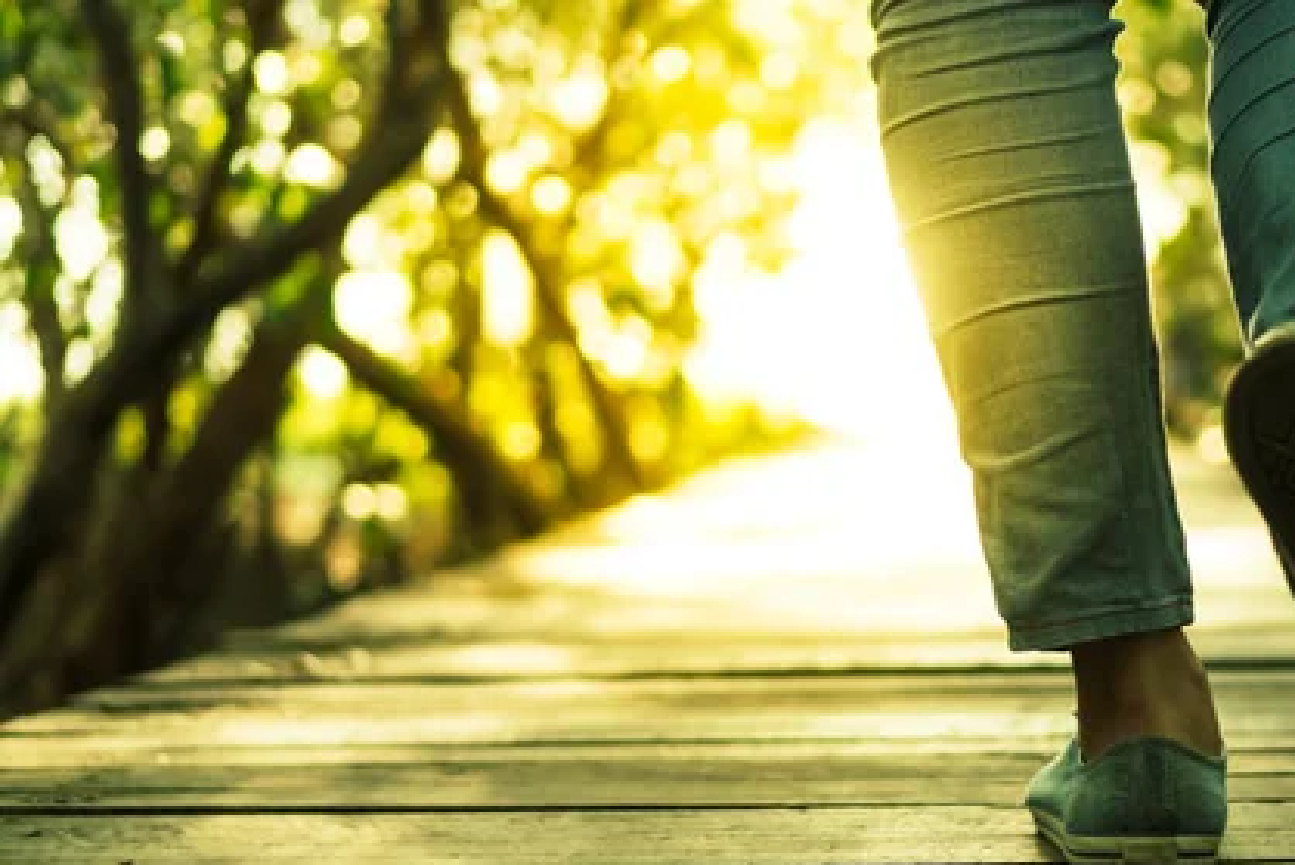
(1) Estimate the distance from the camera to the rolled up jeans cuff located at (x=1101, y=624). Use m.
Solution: Roughly 2.30m.
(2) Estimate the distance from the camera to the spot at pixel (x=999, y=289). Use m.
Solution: Roughly 2.30m.
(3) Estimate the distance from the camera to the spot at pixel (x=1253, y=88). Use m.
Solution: Roughly 2.30m.
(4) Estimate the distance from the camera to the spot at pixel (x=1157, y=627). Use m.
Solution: Roughly 2.32m.
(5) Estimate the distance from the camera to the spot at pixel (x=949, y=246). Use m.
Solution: Roughly 2.32m.
